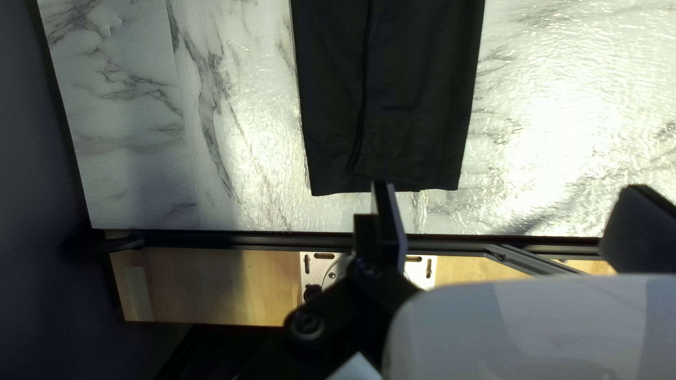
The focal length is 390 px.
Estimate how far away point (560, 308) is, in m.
0.076
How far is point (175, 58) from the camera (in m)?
0.461
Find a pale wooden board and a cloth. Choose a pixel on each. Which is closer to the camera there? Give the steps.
Pale wooden board: pixel (221, 286), depth ≈ 57.4 cm
Cloth: pixel (388, 50), depth ≈ 43.3 cm
Comparison: 43.3 < 57.4
Closer to the camera: cloth
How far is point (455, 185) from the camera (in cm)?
47.7
